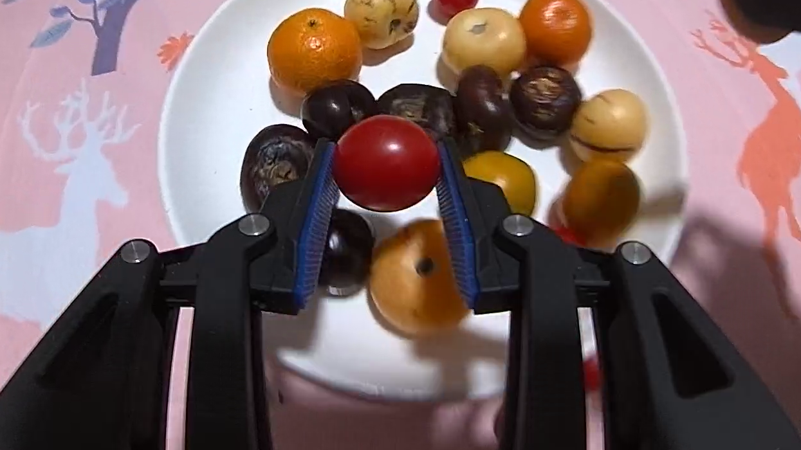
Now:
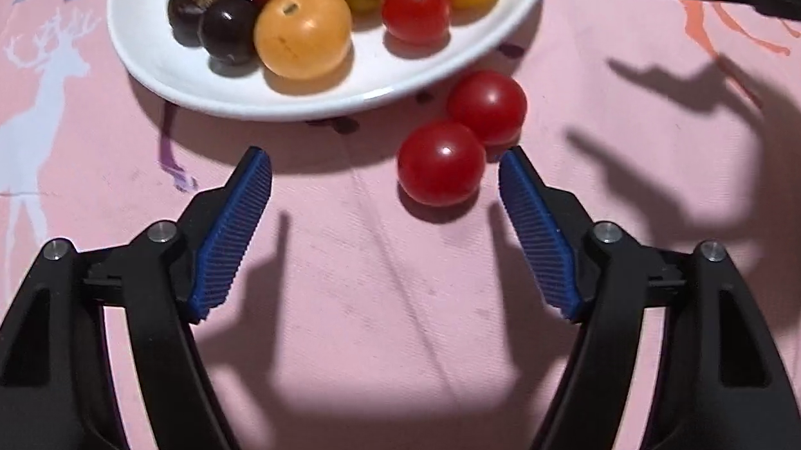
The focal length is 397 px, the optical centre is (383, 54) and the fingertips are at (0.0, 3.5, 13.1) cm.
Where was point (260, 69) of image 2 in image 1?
[365, 297]
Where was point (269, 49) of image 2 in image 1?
[390, 306]
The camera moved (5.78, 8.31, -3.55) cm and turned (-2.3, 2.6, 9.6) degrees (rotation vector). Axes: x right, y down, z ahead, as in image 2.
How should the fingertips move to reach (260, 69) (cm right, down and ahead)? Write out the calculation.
Same point in image 1: (365, 297)
Lens distortion: too large to triangulate
Estimated depth ≈ 17.8 cm
Right of the camera ≈ -5.7 cm
Down from the camera ≈ 0.7 cm
Offset = (right, down, depth) − fingertips = (-5.7, 0.7, 17.8) − (0.0, 3.5, 13.1) = (-5.7, -2.8, 4.7) cm
Between the fingers? no
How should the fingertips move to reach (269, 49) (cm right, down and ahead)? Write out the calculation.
Same point in image 1: (390, 306)
Lens distortion: too large to triangulate
Estimated depth ≈ 15.5 cm
Right of the camera = (x − centre x) × depth / focal length = (269 − 383) × 15.5 / 397 = -4.5 cm
Down from the camera = (y − centre y) × depth / focal length = (49 − 54) × 15.5 / 397 = -0.2 cm
Offset = (right, down, depth) − fingertips = (-4.5, -0.2, 15.5) − (0.0, 3.5, 13.1) = (-4.5, -3.7, 2.4) cm
Between the fingers? no
